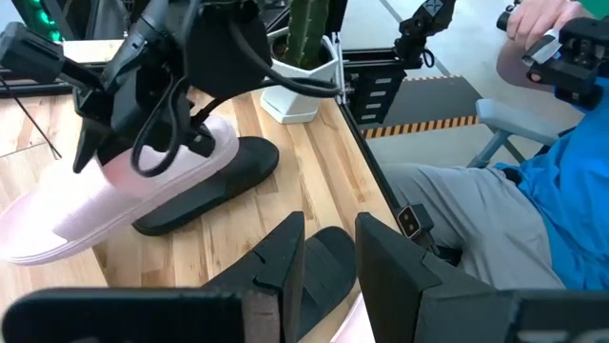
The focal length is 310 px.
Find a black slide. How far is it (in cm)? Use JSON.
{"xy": [252, 165], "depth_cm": 51.2}
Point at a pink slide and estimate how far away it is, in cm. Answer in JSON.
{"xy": [81, 205], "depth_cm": 30.3}
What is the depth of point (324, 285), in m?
0.396
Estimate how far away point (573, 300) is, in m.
0.035
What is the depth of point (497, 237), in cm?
63.3
